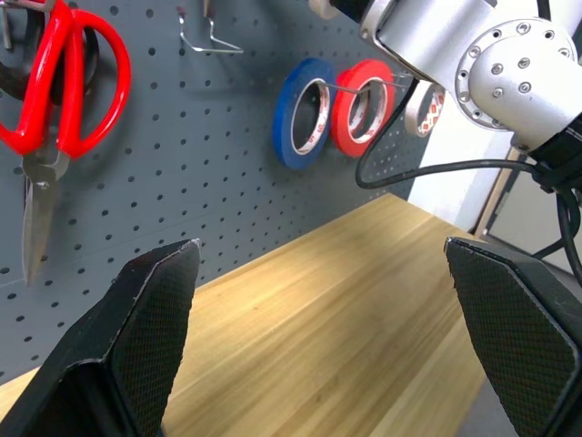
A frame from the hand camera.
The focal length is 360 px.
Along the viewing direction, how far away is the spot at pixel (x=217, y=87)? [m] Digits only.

0.318

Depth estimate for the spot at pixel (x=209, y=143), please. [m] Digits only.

0.343

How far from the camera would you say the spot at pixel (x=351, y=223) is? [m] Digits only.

0.590

